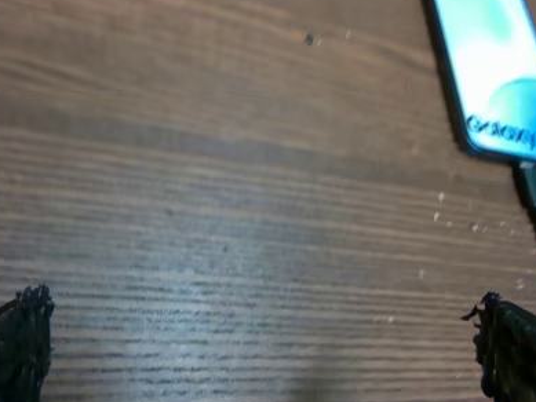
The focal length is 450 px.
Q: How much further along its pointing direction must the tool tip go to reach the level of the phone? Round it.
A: About 0.13 metres.
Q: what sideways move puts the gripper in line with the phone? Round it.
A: Right 0.12 metres.
